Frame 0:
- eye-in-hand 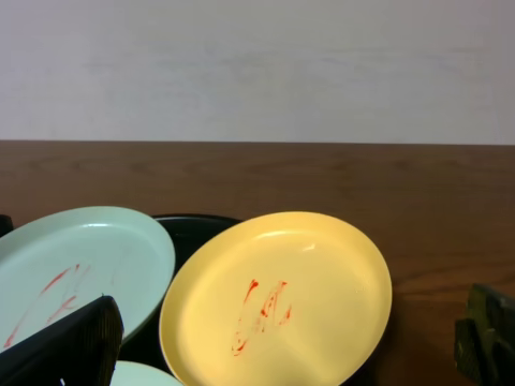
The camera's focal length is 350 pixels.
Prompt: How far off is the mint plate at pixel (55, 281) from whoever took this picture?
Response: ~33.5 centimeters

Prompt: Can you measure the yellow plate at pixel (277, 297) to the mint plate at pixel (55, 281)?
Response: ~20.9 centimeters

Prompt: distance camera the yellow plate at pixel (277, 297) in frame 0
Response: ~29.0 centimeters

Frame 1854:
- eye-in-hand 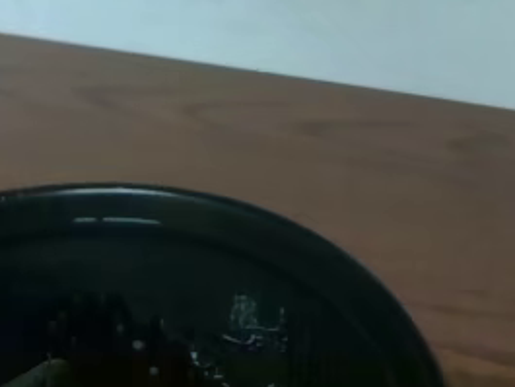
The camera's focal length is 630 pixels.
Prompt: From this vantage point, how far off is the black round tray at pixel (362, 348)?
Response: ~31.6 centimeters

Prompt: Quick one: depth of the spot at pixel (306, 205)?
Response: ~44.0 centimeters

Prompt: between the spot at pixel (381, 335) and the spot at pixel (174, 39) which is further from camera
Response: the spot at pixel (174, 39)

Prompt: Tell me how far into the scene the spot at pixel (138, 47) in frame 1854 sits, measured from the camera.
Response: ~67.4 centimeters

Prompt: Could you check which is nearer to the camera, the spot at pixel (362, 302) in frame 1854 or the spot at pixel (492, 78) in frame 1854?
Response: the spot at pixel (362, 302) in frame 1854

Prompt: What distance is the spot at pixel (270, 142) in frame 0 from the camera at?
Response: ~62.8 centimeters

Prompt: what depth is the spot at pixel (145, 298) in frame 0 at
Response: ~31.2 centimeters

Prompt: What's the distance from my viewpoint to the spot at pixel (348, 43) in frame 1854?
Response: ~60.1 centimeters

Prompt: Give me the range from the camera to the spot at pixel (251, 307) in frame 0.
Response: ~28.9 centimeters

